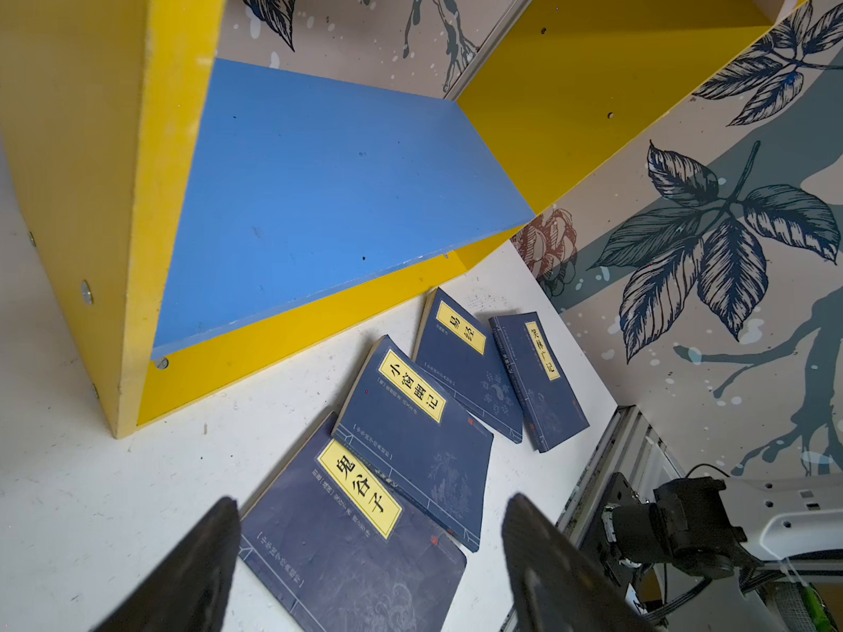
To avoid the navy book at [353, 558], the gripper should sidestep right.
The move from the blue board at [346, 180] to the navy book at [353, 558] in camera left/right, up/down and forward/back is 0.6 centimeters to the right, 29.4 centimeters down and 0.3 centimeters back.
